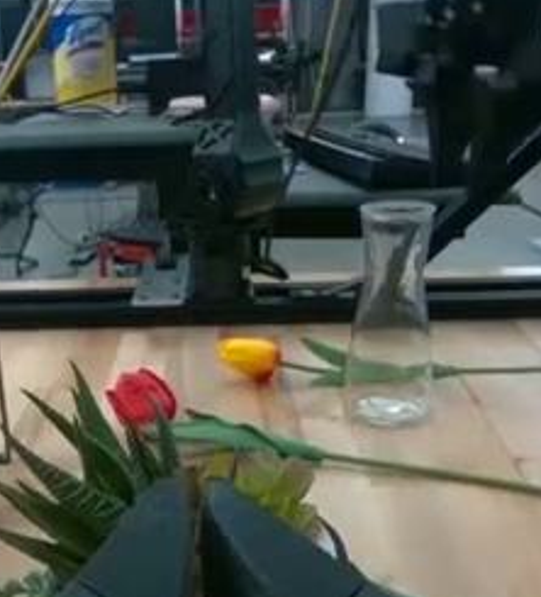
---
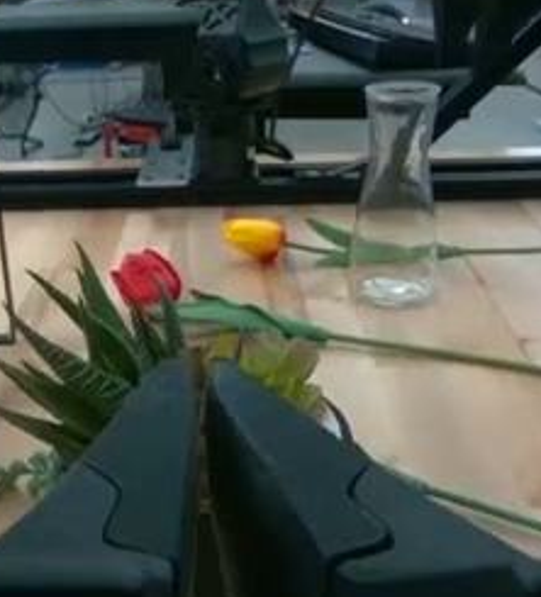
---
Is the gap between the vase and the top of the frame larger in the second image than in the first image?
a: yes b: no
b: no

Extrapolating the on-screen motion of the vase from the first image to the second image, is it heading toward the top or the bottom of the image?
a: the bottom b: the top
b: the top

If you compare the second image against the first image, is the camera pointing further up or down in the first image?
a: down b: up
b: up

